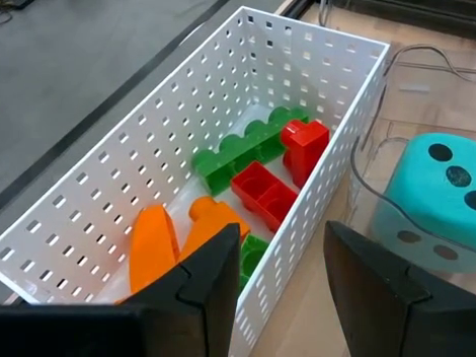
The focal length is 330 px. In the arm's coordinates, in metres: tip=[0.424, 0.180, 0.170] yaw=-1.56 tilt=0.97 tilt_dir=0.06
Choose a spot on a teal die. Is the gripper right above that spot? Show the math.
Teal die: pixel (447, 190)
Going straight down, the gripper lands at: (284, 334)
Gap right in the image ≈ 0.117 m
Gap up in the image ≈ 0.077 m
Image right, in the arm's axes = (cos(yaw), sin(yaw)) = (cos(-1.56), sin(-1.56)) = (0.011, -1.000)
Image up, in the arm's axes = (-sin(yaw), cos(yaw)) = (1.000, 0.011)
Move = gap right · image right + gap up · image up = 0.117 · (0.011, -1.000) + 0.077 · (1.000, 0.011) = (0.078, -0.116) m
Target = tip + move = (0.424, 0.180) + (0.078, -0.116) = (0.502, 0.064) m
Length of the move = √(0.078² + (-0.116)²) = 0.140 m
Lined up (within 0.02 m)? 0.140 ≥ 0.02, so no
